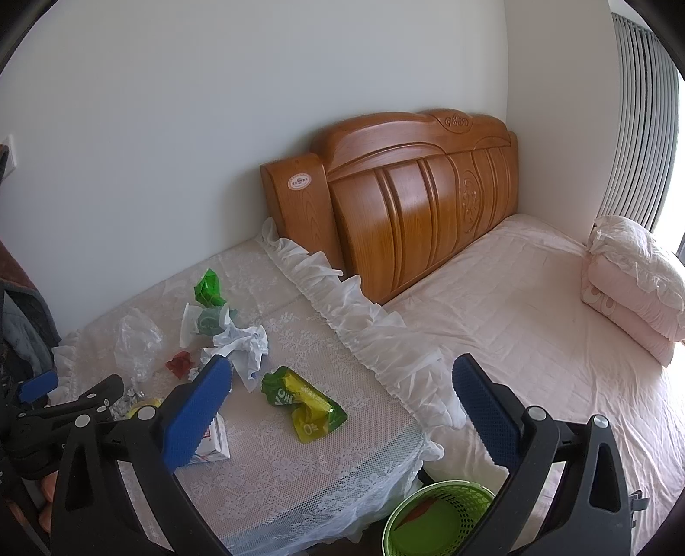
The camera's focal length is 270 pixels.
> Which is farther out, the spot at (486, 351) or the spot at (218, 269)?
The spot at (486, 351)
> How far off is the spot at (318, 407) from whoever took this picture?
29.2 cm
> Judging from the image, how far is the spot at (149, 199) from the spot at (308, 132)?
43.3 cm
> How distant is the spot at (429, 150) from the spot at (218, 269)?
74.1 cm
